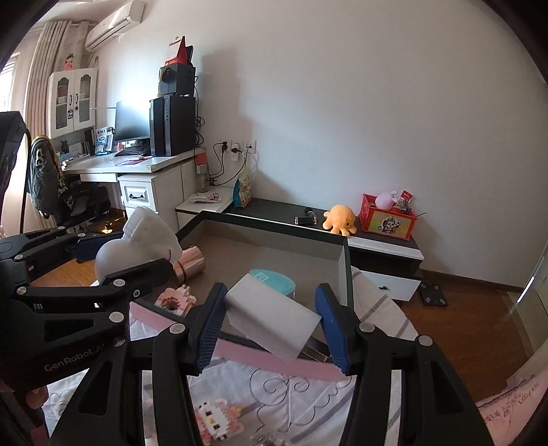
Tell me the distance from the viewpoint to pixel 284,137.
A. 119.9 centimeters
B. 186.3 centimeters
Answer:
A.
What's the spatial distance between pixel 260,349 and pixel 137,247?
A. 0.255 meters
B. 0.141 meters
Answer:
B.
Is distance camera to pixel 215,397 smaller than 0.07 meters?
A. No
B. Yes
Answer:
A.
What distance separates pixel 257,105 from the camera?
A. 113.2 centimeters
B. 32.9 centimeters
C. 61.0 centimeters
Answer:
A.
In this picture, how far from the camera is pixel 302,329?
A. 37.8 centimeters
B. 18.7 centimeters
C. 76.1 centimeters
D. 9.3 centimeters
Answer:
D.
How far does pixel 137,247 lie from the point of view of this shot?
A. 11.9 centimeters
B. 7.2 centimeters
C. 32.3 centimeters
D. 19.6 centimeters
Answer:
A.
